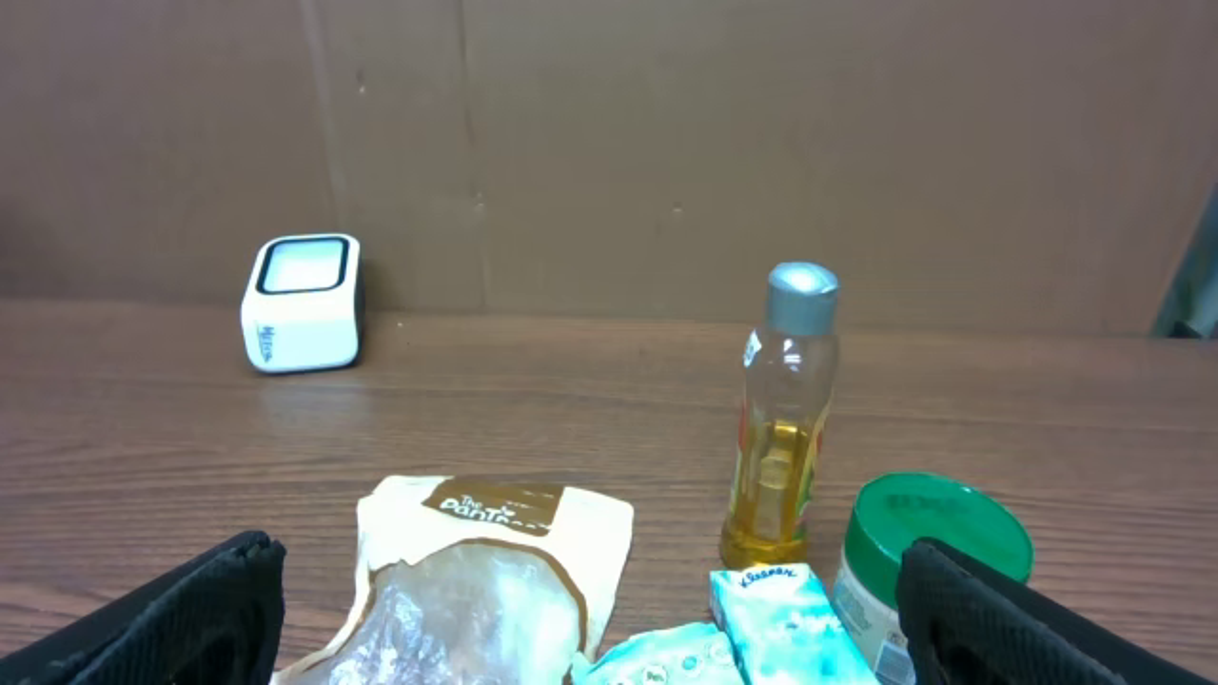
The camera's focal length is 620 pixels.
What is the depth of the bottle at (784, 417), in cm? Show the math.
True size ~ 3.7 cm
Endpoints: (741, 412), (822, 422)
Size in pixels = sqrt((822 - 741)**2 + (422 - 412)**2) = 82 px
Distance from the camera = focal length * true size / size in pixels = 620 * 3.7 / 82 = 28.0 cm
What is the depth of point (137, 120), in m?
0.603
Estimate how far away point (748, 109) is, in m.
0.541
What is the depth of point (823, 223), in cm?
57.8
